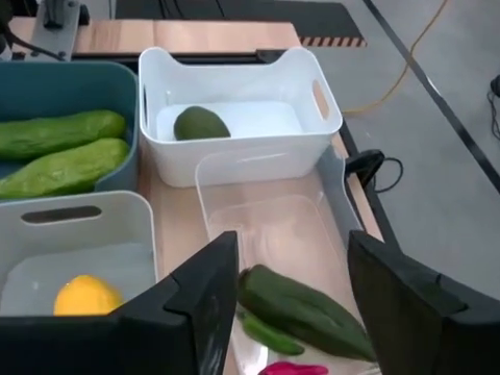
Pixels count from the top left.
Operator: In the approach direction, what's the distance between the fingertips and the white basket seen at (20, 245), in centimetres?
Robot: 15.3 cm
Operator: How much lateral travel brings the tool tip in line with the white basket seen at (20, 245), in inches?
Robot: left: 8.4 in
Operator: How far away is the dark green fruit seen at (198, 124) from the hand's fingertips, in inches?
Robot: 10.6 in
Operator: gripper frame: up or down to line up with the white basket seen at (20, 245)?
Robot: down
